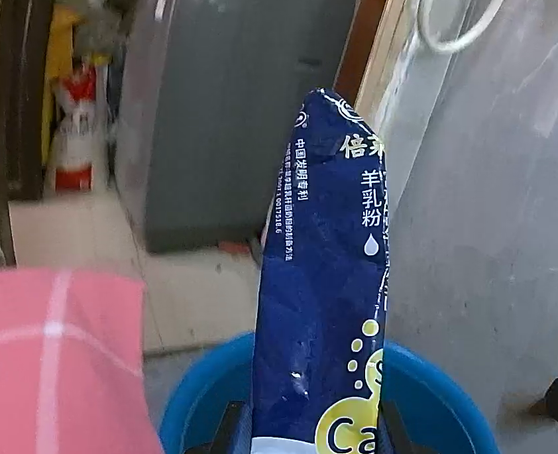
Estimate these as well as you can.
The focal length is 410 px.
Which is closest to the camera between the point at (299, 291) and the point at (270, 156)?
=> point at (299, 291)
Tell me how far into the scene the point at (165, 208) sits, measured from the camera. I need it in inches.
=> 43.3
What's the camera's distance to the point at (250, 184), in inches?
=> 46.6
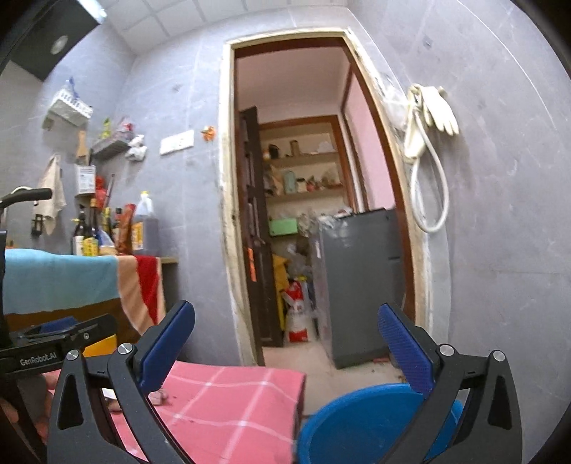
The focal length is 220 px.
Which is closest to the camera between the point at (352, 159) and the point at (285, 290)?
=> point at (285, 290)
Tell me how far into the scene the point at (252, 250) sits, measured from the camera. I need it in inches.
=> 63.3
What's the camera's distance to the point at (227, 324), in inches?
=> 30.1
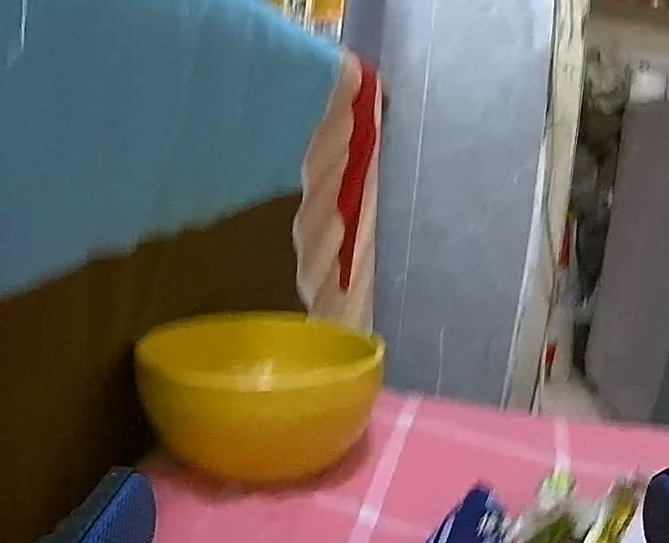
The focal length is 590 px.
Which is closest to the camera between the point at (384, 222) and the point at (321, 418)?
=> point at (321, 418)
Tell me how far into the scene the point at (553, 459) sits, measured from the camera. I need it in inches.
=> 13.4
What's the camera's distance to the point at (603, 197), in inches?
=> 60.9
